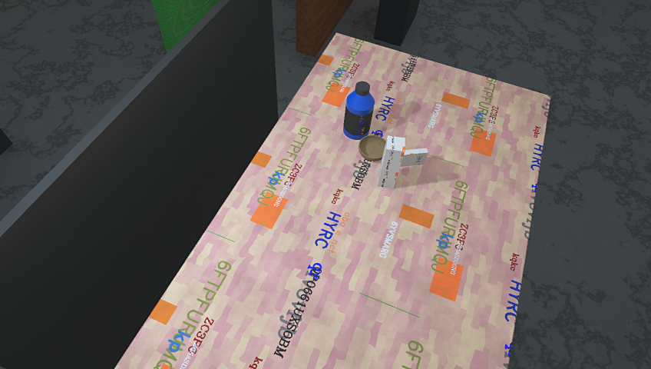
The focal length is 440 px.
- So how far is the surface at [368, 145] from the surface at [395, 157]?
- 15.0 centimetres.
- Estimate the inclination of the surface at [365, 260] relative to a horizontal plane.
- 0 deg.
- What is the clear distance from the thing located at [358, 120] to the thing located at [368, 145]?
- 1.2 centimetres.
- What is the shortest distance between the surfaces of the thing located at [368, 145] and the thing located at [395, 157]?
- 2.3 centimetres.
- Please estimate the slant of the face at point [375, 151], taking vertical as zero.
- 90 deg.
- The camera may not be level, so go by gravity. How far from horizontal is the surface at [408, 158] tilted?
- 90 deg.
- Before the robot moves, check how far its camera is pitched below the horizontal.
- 55 deg.
